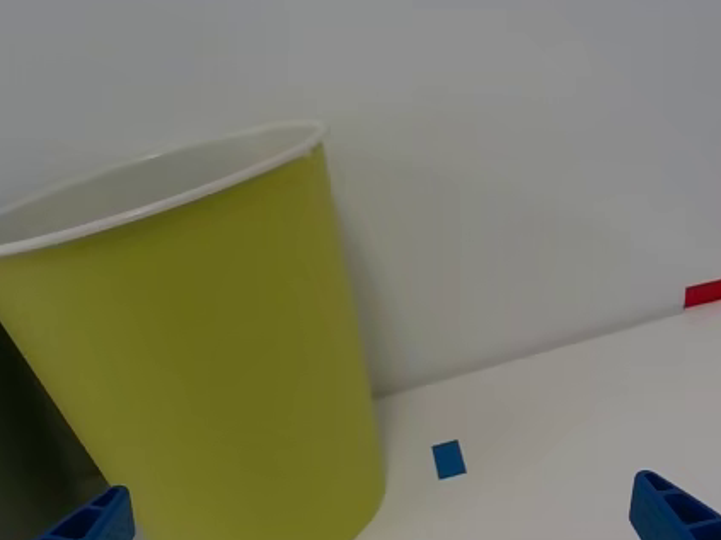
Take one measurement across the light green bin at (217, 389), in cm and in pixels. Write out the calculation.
Real size ≈ 16.8 cm
Opposite edges: (55, 403), (360, 337)
Size in pixels = √((360 - 55)² + (403 - 337)²) = 312 px
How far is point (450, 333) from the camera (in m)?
0.535
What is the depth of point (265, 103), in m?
0.440
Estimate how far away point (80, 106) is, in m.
0.424
